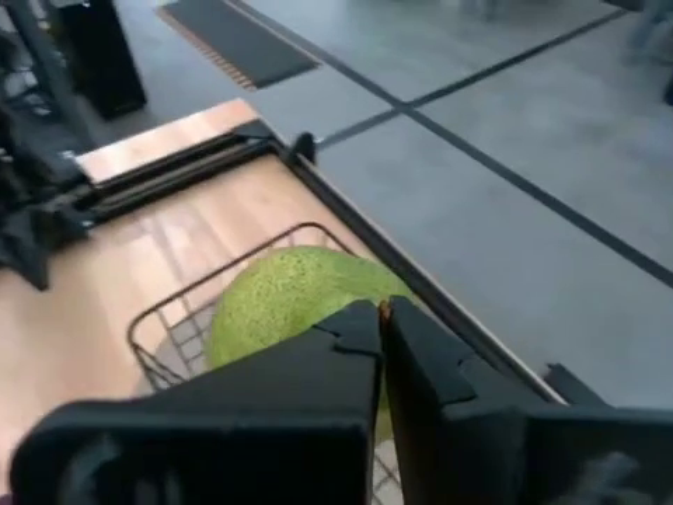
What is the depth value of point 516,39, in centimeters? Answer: I'd say 283.7 centimeters.
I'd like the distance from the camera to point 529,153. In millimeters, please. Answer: Maybe 2071 millimeters.
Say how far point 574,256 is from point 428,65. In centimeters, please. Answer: Estimated: 148.6 centimeters.
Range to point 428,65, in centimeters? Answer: It's 262.3 centimeters away.
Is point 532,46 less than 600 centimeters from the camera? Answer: Yes.
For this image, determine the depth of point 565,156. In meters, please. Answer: 2.061 meters from the camera.
